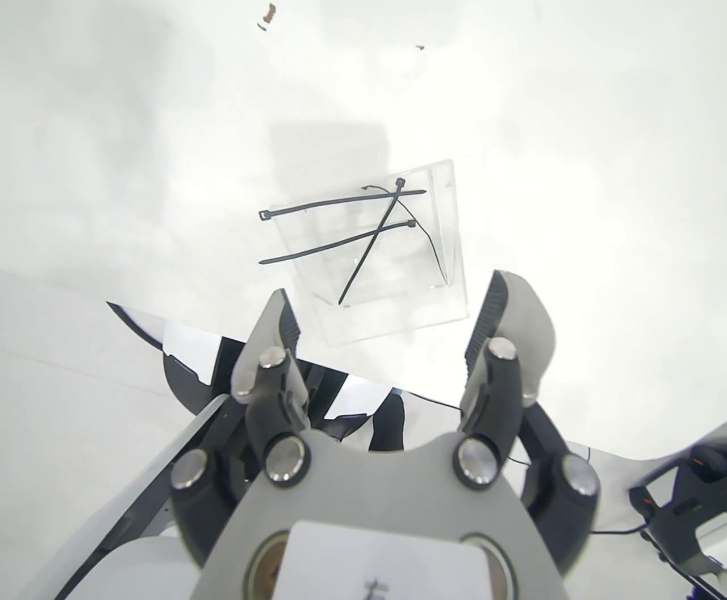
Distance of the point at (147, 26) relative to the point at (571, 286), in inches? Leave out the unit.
12.0
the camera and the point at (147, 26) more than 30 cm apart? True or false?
false
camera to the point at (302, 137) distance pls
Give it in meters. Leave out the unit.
0.150
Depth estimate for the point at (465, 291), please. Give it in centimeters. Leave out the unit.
19.6
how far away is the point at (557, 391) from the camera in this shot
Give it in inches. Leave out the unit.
9.6
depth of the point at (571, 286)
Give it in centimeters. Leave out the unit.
19.5
